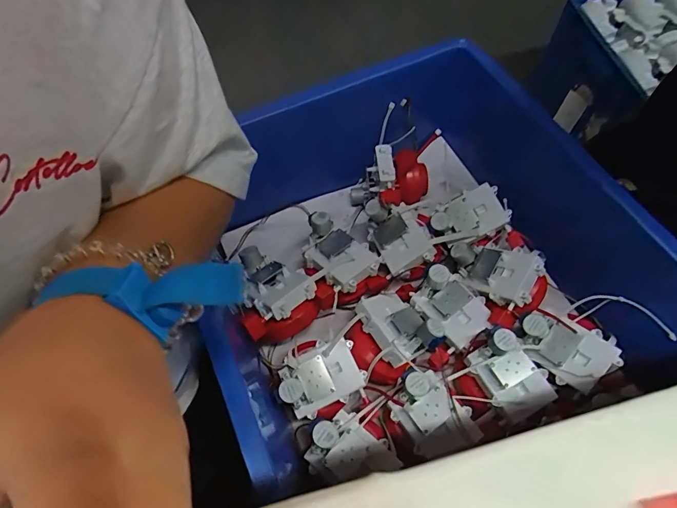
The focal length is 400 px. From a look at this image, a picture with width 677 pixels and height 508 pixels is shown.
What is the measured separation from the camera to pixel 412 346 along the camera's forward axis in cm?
43.5

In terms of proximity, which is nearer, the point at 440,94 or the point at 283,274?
the point at 283,274

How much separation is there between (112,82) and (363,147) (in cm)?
42.1

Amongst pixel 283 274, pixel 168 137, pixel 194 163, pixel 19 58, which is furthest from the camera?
pixel 283 274

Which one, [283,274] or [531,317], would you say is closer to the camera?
[531,317]

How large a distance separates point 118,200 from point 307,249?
0.297m

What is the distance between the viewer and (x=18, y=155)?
0.536 feet

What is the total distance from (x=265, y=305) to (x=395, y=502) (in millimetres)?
324

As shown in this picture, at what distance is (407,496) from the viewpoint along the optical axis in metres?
0.138

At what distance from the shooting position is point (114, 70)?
0.183 m

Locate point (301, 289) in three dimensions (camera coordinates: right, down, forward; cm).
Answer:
(-4.2, 4.0, 45.3)

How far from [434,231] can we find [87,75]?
39.5 cm

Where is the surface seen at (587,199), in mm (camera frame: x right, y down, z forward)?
(267, -58, 429)

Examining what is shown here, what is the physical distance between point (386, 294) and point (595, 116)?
0.742 m

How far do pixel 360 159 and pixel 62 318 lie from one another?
0.491 m

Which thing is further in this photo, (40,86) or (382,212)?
(382,212)

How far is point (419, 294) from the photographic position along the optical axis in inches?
18.77

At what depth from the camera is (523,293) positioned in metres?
0.450

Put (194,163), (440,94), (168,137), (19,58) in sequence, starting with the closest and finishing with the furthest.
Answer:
(19,58), (168,137), (194,163), (440,94)

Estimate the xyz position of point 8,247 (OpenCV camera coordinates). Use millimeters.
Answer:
(-137, -3, 167)

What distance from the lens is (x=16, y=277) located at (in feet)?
0.571

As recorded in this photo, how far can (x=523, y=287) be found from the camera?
0.460m

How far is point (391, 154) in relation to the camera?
0.539 meters
